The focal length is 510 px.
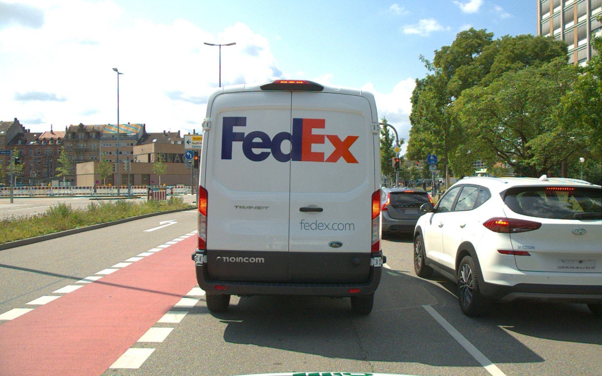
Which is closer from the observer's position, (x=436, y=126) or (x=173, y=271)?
(x=173, y=271)

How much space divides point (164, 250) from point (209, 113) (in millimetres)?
6980

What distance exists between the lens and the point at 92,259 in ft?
32.8

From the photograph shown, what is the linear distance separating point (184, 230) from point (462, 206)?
10537 mm

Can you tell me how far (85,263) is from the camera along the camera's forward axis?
31.4 ft

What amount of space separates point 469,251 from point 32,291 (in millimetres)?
6026

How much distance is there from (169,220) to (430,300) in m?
14.9

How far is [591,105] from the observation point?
17.8 metres

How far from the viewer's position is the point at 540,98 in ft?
92.9

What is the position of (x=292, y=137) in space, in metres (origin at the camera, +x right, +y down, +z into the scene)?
(-0.14, -0.46, 5.21)

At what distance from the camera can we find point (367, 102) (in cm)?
533

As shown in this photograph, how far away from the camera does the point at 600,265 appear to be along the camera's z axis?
17.6ft

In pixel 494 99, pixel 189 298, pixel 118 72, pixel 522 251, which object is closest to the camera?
pixel 522 251

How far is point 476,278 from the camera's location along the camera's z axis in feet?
19.4

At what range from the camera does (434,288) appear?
25.5 feet

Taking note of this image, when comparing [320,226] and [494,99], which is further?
[494,99]

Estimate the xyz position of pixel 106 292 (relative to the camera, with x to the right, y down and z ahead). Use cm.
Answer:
(-279, 143, 708)

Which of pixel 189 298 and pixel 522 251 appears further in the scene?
pixel 189 298

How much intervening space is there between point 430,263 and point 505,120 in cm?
2533

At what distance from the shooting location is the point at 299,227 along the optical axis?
510 centimetres

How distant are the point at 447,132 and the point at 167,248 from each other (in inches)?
484

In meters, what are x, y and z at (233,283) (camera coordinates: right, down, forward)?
(-0.72, 0.93, 5.04)

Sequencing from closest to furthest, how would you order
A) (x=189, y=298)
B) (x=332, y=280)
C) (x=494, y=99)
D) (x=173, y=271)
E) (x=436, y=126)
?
(x=332, y=280), (x=189, y=298), (x=173, y=271), (x=436, y=126), (x=494, y=99)
